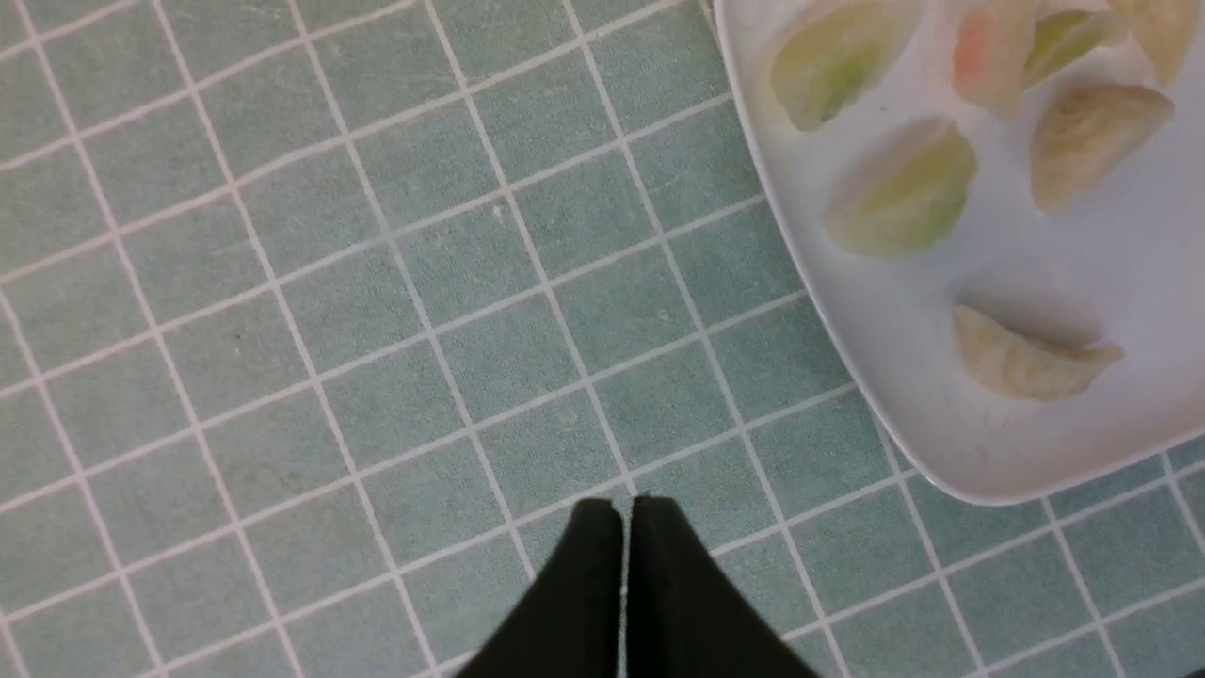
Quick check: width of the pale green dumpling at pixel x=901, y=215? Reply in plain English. Side to side, the width of the pale green dumpling at pixel x=901, y=215 is about 1.2 in.
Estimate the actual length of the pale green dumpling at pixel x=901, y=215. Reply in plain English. End to end, the pale green dumpling at pixel x=901, y=215 spans about 2.2 in.
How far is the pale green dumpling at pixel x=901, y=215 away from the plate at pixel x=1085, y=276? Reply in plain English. The estimated distance from the plate at pixel x=1085, y=276 to the pale green dumpling at pixel x=901, y=215 is 3.0 in.
